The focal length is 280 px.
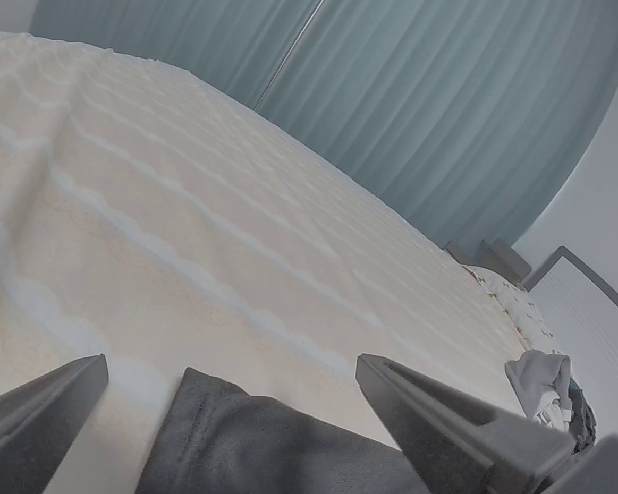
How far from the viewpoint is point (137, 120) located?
262mm

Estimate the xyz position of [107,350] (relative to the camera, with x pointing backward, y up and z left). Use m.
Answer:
(-0.088, -0.044, 0.078)

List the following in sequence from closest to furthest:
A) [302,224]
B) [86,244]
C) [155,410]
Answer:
1. [155,410]
2. [86,244]
3. [302,224]

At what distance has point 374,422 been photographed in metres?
0.17

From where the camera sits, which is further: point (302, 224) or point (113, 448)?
point (302, 224)

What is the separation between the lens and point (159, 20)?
963 millimetres

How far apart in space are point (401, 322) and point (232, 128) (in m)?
0.46

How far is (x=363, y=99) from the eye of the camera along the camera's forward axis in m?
1.23

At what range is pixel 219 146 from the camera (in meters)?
0.37

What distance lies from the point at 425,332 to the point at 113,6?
184.9 centimetres

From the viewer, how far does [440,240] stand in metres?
1.63

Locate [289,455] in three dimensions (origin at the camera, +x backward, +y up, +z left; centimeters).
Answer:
(-10.3, -8.8, 0.3)

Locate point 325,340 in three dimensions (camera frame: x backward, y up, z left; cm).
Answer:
(-19.9, -6.7, -1.3)

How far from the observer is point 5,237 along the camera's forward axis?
0.07 m

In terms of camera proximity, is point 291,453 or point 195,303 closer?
point 291,453

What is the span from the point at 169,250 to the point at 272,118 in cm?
125.9

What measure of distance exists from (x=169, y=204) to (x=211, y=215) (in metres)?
0.04

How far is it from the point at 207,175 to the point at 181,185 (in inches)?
2.16

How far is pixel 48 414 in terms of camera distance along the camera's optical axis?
43mm

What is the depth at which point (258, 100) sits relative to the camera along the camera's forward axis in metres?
1.20

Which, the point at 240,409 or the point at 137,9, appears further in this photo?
the point at 137,9

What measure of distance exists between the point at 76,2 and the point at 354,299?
78.32 inches

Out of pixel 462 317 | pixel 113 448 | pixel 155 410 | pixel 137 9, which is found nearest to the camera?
pixel 113 448
